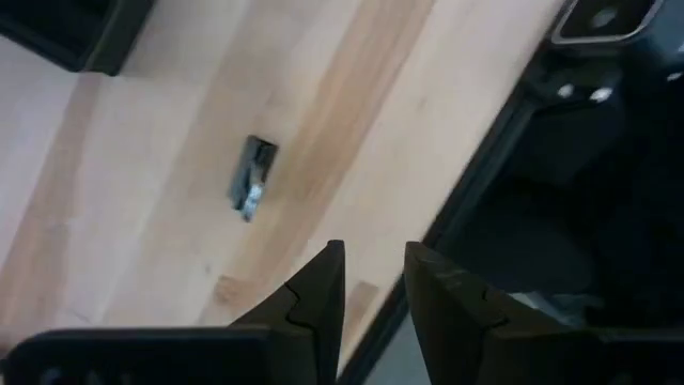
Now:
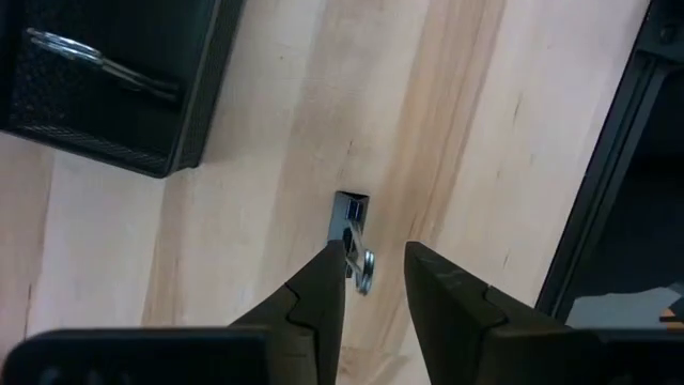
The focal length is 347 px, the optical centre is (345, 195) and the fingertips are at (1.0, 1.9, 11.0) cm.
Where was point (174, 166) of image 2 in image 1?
[89, 64]
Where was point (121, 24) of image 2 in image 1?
out of view
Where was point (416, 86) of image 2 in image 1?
[340, 59]
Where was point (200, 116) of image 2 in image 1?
[125, 25]
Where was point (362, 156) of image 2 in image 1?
[280, 108]
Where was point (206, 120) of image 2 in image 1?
[132, 32]
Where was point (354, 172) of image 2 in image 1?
[269, 121]
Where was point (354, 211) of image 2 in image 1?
[259, 154]
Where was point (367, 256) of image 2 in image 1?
[256, 190]
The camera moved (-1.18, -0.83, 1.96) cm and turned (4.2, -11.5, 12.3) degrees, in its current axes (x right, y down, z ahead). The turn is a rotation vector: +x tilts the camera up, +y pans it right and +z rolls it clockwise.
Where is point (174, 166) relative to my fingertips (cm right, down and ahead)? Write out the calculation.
In image 1: (89, 64)
Lens distortion: small
Without the rotation = (89, 64) rotated by (-4.2, 11.5, -12.3) degrees = (171, 148)
Parallax in y = 148 - 166 = -18 px
Pixels from centre = 148 - 195 = -47 px
Depth = (focal length * move down - pixels from centre * move ahead) / parallax = (347 * (-0.83) - (-47) * 1.96) / (-18) = (-288.01 - (-92.12)) / (-18) = -195.89 / (-18) = 10.9 cm
Right of the camera = (x - centre x) * depth / focal length = (174 - 345) * 10.9 / 347 = -5.4 cm
Down from the camera = (y - centre y) * depth / focal length = (166 - 195) * 10.9 / 347 = -0.9 cm
From the fingertips = (right, down, depth) - fingertips = (-5.4, -0.9, 10.9) - (1.0, 1.9, 11.0) = (-6.4, -2.8, -0.1) cm
Between the fingers? no
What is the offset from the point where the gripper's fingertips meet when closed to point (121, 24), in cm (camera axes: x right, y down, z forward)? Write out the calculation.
In image 1: out of view, so can't triangulate
Depth by eye ≈ 13.3 cm
Right of the camera ≈ -8.7 cm
Down from the camera ≈ -6.7 cm
From the fingertips = (right, down, depth) - fingertips = (-8.7, -6.7, 13.3) - (1.0, 1.9, 11.0) = (-9.7, -8.6, 2.3) cm
Between the fingers? no
